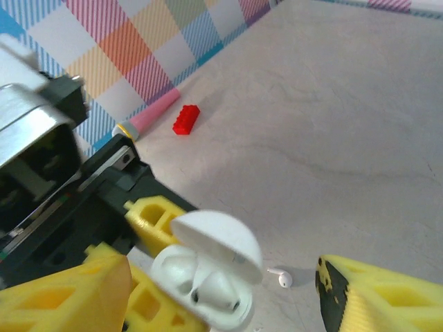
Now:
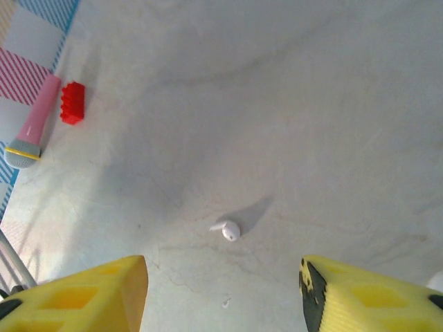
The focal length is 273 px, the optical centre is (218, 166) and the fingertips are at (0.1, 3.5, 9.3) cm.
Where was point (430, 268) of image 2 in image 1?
out of view
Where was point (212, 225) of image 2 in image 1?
[270, 268]
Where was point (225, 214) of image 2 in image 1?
[283, 265]
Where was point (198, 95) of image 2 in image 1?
[295, 171]
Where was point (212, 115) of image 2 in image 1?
[301, 190]
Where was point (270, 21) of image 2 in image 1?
[372, 152]
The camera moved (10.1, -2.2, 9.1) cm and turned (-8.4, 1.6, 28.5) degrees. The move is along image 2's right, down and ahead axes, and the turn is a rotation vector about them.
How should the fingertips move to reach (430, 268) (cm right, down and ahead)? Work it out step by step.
Match in image 1: out of view, so can't triangulate
Depth ≈ 16.8 cm
Right of the camera ≈ 13.2 cm
Down from the camera ≈ 6.3 cm
Offset = (right, down, depth) - fingertips = (13.2, 6.3, 16.8) - (0.1, 3.5, 9.3) = (13.1, 2.8, 7.5) cm
Would the fingertips close on that exact spot? no
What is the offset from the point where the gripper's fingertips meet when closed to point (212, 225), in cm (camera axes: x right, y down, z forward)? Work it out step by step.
Match in image 1: (270, 268)
Lens distortion: small
Without the rotation = (270, 268) rotated by (8.4, -1.6, -28.5) degrees = (292, 192)
Parallax in x = 292 - 212 = 80 px
Pixels from centre = 292 - 218 = 74 px
Depth = (focal length * move right - pixels from centre * move ahead) / parallax = (273 * 10.1 - 74 * 9.1) / 80 = (2757.3 - 673.4) / 80 = 2083.9 / 80 = 26.0 cm
Right of the camera = (x - centre x) * depth / focal length = (212 - 218) * 26.0 / 273 = -0.6 cm
Down from the camera = (y - centre y) * depth / focal length = (225 - 166) * 26.0 / 273 = 5.6 cm
Offset = (right, down, depth) - fingertips = (-0.6, 5.6, 26.0) - (0.1, 3.5, 9.3) = (-0.7, 2.1, 16.7) cm
Would the fingertips close on that exact spot? no
